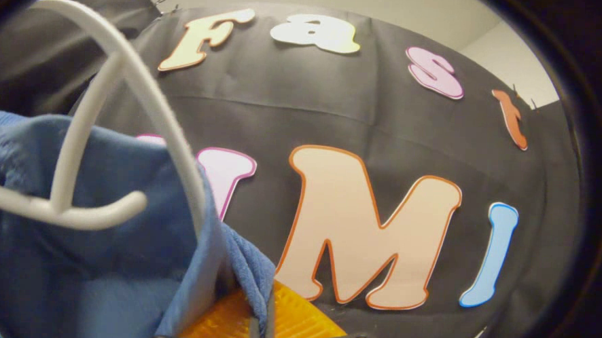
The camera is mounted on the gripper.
> What's farther from the viewpoint: the black cloth wall at pixel (368, 119) or pixel (346, 232)?
[A] the black cloth wall at pixel (368, 119) [B] pixel (346, 232)
A
> Of pixel (202, 311) and pixel (391, 81), which lies nearer to the camera?
[A] pixel (202, 311) [B] pixel (391, 81)
A
> How far is pixel (316, 260) located from the black cloth wall at pixel (368, 119)?
[A] 45.1 cm [B] 31.7 cm [C] 15.6 cm [D] 22.3 cm
B
> Which of these is closer to the viewer: pixel (353, 148) or pixel (316, 260)?
[A] pixel (316, 260) [B] pixel (353, 148)
A
> What's the camera's distance to pixel (358, 81)?
[A] 45.6 cm [B] 64.6 cm
A
> Pixel (363, 124) from pixel (358, 81), distance?
[A] 3.0 cm [B] 6.4 cm [C] 1.4 cm [D] 14.0 cm
D
